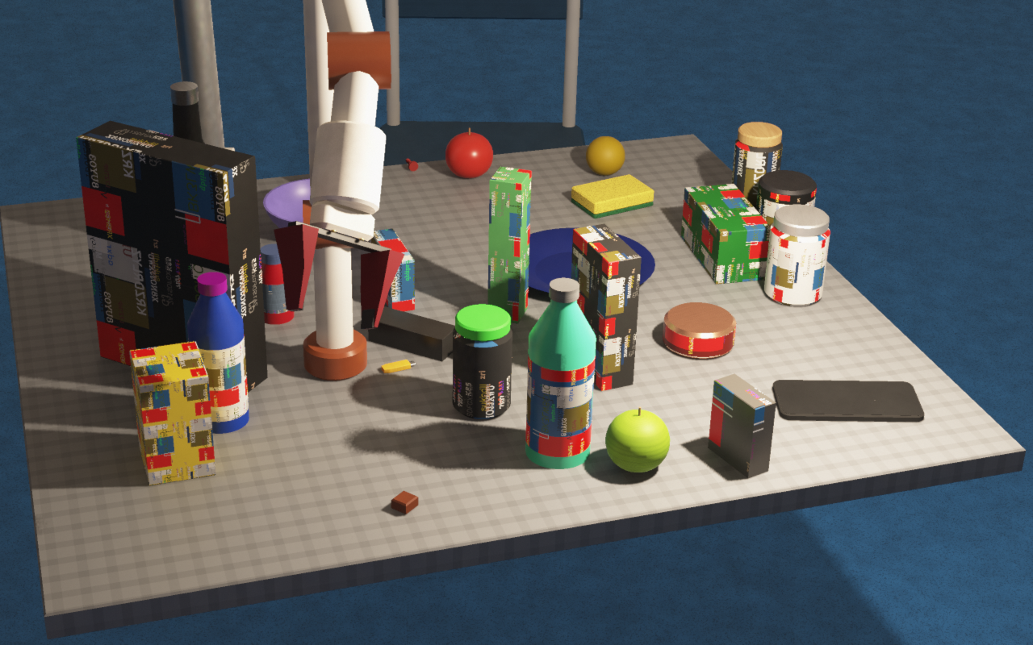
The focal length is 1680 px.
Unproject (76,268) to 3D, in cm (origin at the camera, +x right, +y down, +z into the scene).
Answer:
(-55.9, -6.8, 213.2)

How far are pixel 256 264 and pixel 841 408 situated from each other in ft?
2.174

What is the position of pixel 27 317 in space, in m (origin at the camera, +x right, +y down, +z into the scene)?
(-0.588, -0.006, 2.018)

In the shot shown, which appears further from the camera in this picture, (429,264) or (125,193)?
(429,264)

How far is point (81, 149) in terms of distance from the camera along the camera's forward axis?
5.941 ft

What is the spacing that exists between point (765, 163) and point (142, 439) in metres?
0.918

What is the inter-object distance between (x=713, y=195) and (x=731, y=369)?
33.4 cm

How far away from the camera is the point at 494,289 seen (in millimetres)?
2016

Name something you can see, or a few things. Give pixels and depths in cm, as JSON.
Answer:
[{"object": "ball", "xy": [605, 156], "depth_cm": 239.0}, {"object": "can", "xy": [699, 330], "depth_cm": 195.2}]

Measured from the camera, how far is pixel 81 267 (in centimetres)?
213.6

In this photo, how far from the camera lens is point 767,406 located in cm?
171.4

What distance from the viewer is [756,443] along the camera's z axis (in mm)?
1730

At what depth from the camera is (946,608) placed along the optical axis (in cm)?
293.9

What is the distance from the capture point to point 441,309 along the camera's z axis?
6.755ft

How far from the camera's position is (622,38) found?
5545 mm

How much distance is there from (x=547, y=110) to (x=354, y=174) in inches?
135.93

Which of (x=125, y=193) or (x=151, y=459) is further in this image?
(x=125, y=193)

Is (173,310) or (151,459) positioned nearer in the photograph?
(151,459)
